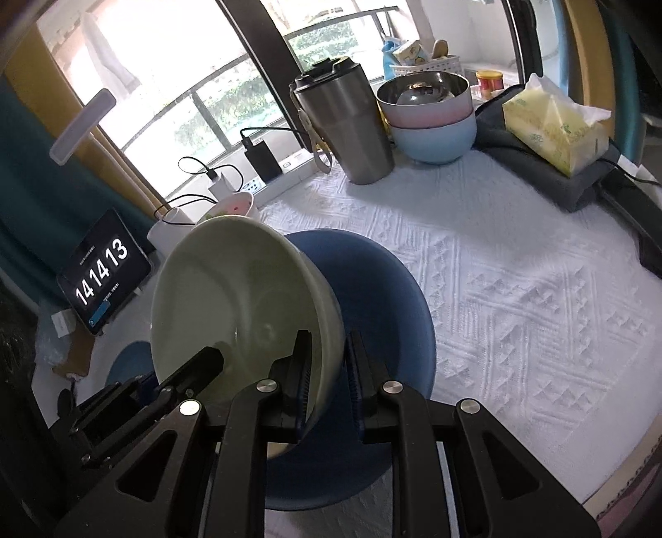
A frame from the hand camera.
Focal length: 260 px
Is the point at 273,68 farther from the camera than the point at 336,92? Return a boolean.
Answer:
True
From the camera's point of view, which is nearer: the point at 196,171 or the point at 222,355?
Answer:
The point at 222,355
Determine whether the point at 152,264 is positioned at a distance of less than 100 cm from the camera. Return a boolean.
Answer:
True
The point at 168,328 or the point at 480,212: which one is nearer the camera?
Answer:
The point at 168,328
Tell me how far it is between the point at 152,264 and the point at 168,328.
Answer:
38.7 cm
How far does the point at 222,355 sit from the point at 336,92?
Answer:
27.0 cm
